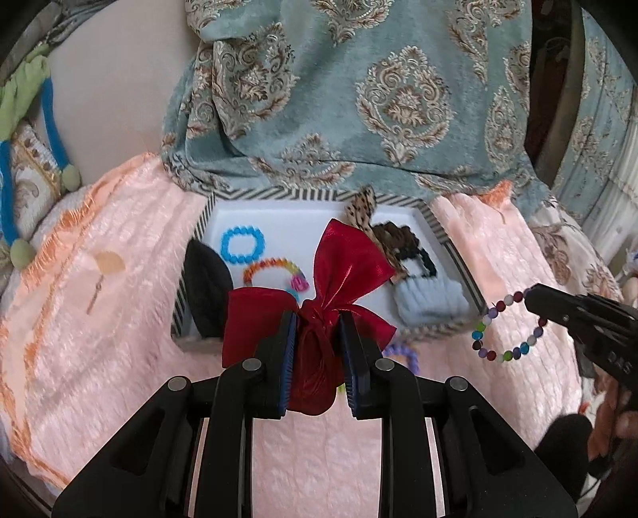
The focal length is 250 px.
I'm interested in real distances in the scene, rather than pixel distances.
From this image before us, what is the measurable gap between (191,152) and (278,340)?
409 mm

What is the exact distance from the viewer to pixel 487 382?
200mm

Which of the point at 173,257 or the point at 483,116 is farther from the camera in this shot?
the point at 483,116

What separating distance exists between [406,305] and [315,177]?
0.909 feet

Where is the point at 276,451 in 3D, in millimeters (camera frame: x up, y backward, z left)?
(-153, -153, 31)

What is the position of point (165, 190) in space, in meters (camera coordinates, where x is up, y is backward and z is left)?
(0.126, -0.363, 0.264)

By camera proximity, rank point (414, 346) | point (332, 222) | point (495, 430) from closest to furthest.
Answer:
point (495, 430) → point (332, 222) → point (414, 346)

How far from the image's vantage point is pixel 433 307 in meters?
0.23

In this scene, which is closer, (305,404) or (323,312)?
(305,404)

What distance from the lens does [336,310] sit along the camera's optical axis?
11.7cm

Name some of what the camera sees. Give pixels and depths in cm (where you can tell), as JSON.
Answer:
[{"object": "beaded bracelet", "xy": [505, 326]}, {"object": "leopard-print bow", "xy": [365, 212], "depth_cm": 31.9}, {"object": "pink bedspread", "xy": [119, 279], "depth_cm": 24.5}, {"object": "white tray", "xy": [278, 214], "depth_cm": 35.0}, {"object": "red satin bow", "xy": [319, 286], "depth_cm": 12.7}, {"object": "blue ring bracelet", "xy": [242, 244]}]

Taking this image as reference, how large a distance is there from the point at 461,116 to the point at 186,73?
54.7cm

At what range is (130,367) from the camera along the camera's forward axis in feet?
0.53

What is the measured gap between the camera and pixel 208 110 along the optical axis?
0.34 m

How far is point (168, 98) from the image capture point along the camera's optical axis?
1.188 ft

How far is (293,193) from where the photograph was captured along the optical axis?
1.128 ft

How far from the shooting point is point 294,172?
41.5 cm

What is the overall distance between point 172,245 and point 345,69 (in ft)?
1.37
